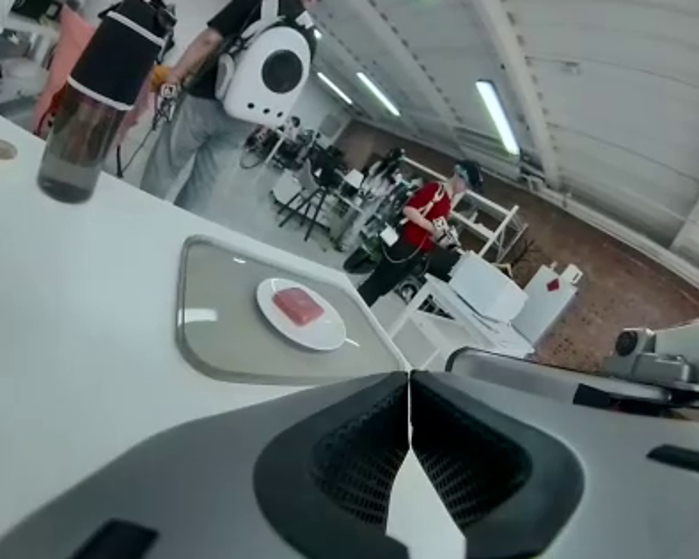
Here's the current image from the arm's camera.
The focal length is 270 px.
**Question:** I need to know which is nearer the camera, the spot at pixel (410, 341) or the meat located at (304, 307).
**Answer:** The meat located at (304, 307) is closer to the camera.

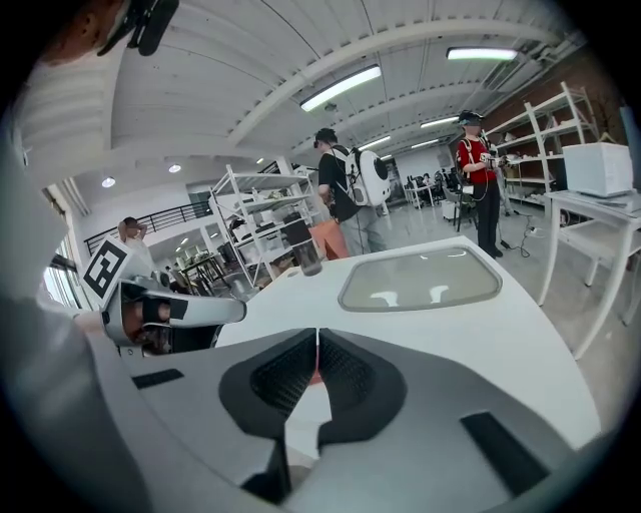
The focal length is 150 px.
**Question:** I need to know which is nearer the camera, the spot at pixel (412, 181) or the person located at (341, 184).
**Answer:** The person located at (341, 184) is closer to the camera.

